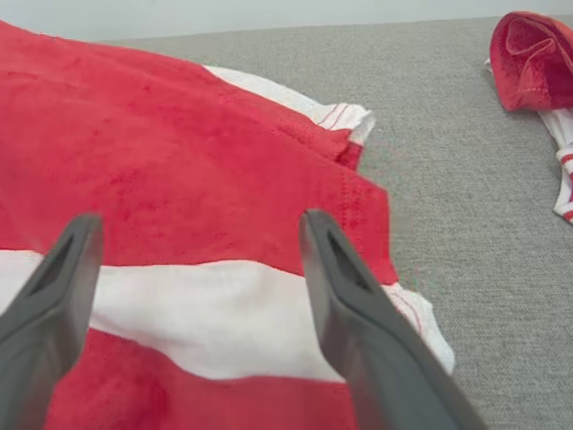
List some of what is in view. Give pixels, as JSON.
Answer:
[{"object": "striped cloth", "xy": [26, 147]}]

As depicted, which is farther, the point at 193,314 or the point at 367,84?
the point at 367,84

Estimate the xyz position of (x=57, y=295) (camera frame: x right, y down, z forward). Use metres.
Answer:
(-0.040, 0.014, 0.082)

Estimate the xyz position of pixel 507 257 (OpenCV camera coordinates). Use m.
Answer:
(0.088, 0.017, 0.212)

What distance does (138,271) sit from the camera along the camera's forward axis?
0.166 meters

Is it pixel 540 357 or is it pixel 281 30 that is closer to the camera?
pixel 540 357

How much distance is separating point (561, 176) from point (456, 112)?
67 mm

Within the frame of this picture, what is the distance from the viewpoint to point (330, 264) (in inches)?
3.85

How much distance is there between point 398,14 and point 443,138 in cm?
38.1

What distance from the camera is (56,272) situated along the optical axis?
3.50 inches

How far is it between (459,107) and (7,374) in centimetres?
28.2

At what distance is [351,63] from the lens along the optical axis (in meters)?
0.347

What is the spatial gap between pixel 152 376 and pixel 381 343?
104 millimetres

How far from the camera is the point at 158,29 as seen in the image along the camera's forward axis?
0.588m

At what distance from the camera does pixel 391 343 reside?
0.081 metres

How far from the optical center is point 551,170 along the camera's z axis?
0.252 meters

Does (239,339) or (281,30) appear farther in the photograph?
(281,30)

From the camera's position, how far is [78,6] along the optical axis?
0.566 metres
